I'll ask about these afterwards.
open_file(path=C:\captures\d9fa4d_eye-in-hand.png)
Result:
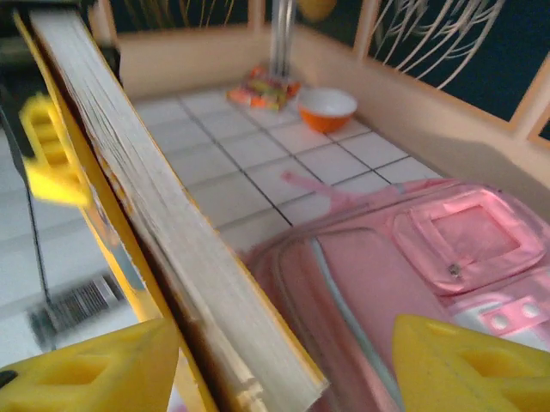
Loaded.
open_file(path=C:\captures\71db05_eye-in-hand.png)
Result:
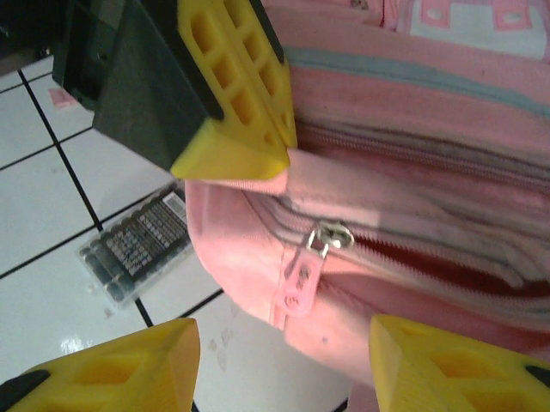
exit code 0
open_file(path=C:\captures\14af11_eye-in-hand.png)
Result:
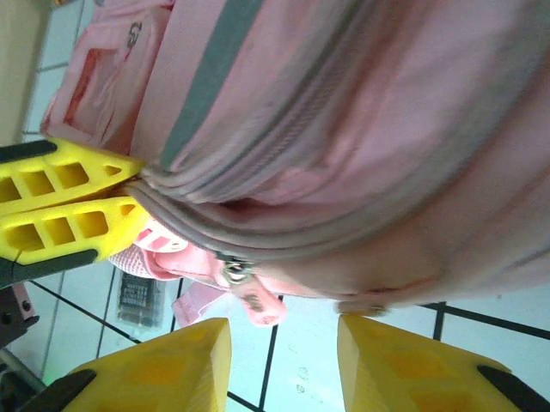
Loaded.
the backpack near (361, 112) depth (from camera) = 0.089 m
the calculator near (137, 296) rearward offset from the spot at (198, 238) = 0.194 m
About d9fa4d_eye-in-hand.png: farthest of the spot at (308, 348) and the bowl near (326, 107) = The bowl near (326, 107)
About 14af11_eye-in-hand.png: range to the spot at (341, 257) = 0.096 m
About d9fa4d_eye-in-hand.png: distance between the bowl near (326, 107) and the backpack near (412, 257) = 0.419 m
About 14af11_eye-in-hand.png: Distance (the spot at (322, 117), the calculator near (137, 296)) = 0.277 m
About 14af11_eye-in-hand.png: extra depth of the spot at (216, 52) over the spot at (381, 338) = 0.035 m
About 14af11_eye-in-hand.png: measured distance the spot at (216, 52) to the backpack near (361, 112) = 0.053 m
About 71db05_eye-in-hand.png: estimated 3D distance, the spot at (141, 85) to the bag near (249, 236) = 0.075 m
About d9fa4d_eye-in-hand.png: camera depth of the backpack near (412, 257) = 0.364 m
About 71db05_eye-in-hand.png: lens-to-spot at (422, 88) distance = 0.173 m
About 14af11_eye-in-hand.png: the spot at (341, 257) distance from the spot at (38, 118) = 0.569 m
